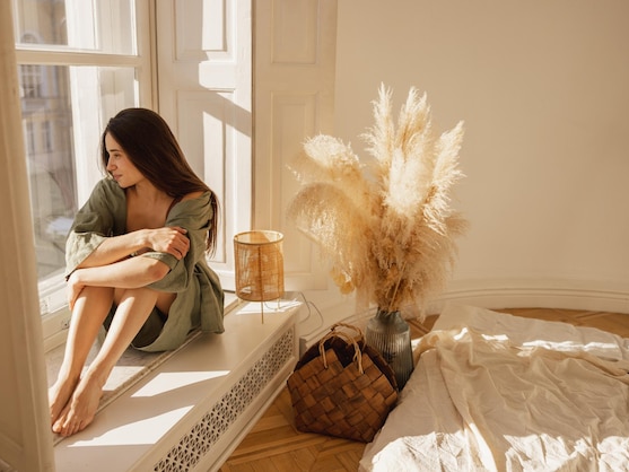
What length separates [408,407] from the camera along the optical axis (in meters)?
2.48

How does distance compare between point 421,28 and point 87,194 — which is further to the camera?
point 421,28

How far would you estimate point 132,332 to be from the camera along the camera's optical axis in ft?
7.00

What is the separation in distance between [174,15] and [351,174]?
1020 mm

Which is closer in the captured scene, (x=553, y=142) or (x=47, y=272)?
(x=47, y=272)

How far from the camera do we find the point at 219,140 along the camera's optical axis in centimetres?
284

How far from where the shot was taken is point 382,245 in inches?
99.7

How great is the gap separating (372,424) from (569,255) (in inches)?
75.1

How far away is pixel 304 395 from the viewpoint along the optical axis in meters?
2.43

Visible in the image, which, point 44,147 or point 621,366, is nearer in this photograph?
point 44,147

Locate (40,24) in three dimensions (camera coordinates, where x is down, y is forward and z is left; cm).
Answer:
(-72, 227, 94)

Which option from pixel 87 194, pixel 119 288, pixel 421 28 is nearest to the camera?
pixel 119 288

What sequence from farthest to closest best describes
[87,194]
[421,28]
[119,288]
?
[421,28] > [87,194] > [119,288]

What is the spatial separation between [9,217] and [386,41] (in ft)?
7.92

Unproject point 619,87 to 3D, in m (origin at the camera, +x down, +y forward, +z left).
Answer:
(-0.78, 3.51, -1.59)

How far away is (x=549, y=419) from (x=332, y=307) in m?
1.10

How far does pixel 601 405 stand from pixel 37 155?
226 cm

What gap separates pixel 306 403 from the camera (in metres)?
2.43

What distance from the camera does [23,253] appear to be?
54.6 inches

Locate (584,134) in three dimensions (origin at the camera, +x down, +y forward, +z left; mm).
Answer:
(-540, 3592, -1443)

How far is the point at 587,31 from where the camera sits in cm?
346

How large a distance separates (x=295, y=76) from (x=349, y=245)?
0.77 m

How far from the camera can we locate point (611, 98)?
11.6ft
